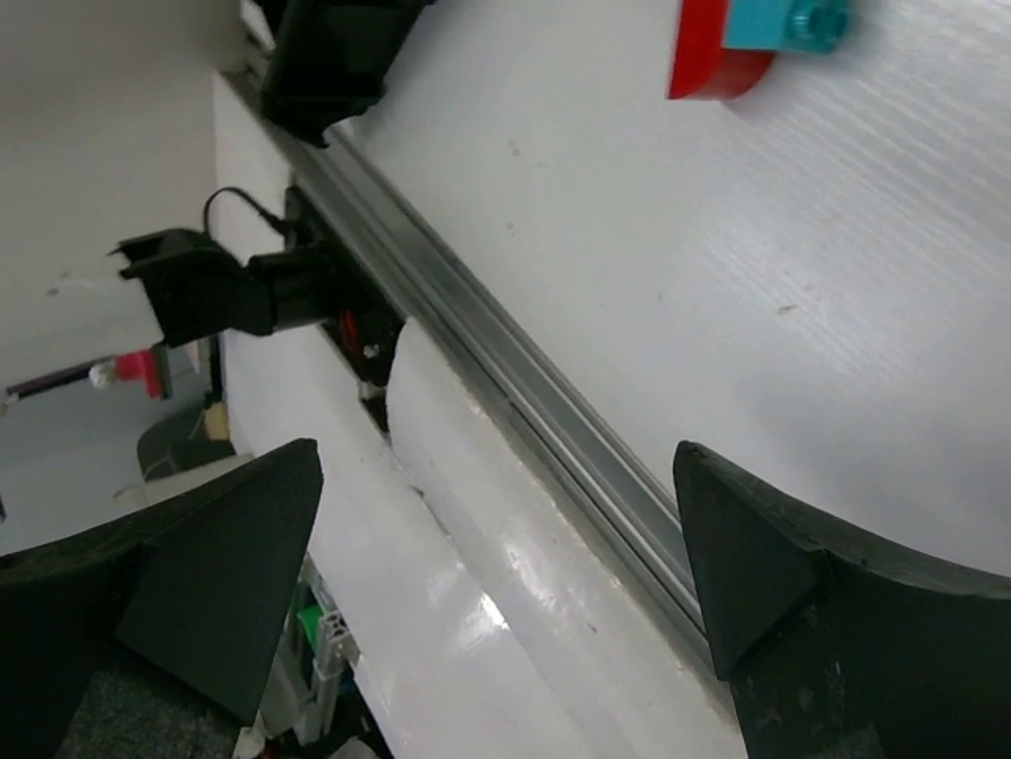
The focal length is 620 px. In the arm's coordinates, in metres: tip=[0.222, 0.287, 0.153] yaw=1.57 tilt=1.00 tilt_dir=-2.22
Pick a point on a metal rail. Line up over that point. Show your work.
Metal rail: at (522, 397)
Where the gripper would land: (792, 351)
Offset right in the picture ≈ -0.170 m
Offset up in the picture ≈ -0.071 m
Picture right, in the arm's axes = (cos(yaw), sin(yaw)) = (cos(1.57), sin(1.57)) = (0.001, 1.000)
Picture up, in the arm's axes = (-sin(yaw), cos(yaw)) = (-1.000, 0.001)
Move = offset right × picture right + offset up × picture up = -0.170 × (0.001, 1.000) + (-0.071) × (-1.000, 0.001) = (0.071, -0.170) m
Goal = tip + move = (0.222, 0.287) + (0.071, -0.170) = (0.293, 0.117) m
Distance to move = √(0.071² + (-0.170)²) = 0.184 m
Already lined up (within 0.02 m)? 0.184 ≥ 0.02, so no
